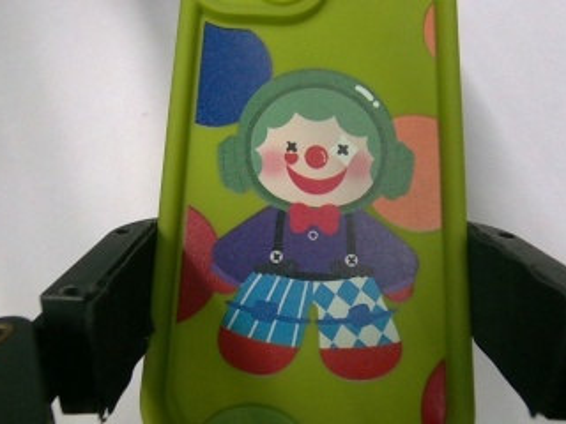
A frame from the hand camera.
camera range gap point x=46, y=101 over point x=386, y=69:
9.3 cm
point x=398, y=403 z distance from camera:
7.5 cm
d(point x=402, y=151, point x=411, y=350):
4.2 cm
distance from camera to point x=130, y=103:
18.1 cm
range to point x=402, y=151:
8.6 cm
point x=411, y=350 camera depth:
7.7 cm
